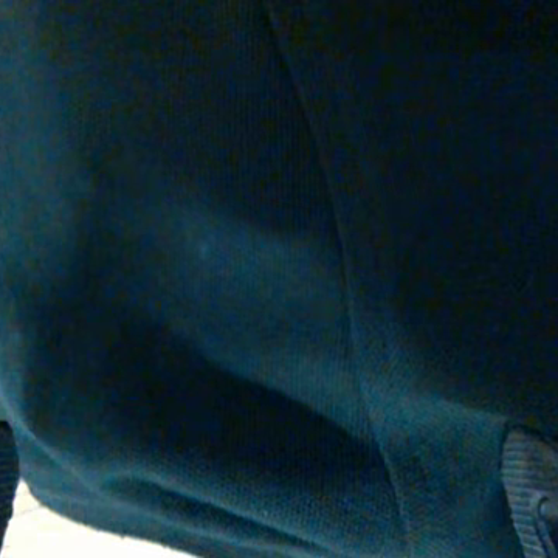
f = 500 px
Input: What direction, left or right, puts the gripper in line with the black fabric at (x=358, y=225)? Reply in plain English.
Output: The answer is right.
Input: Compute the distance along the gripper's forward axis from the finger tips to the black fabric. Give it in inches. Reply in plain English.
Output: The black fabric is 0.6 in ahead.
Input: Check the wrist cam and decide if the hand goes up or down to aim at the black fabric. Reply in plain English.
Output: It's up.
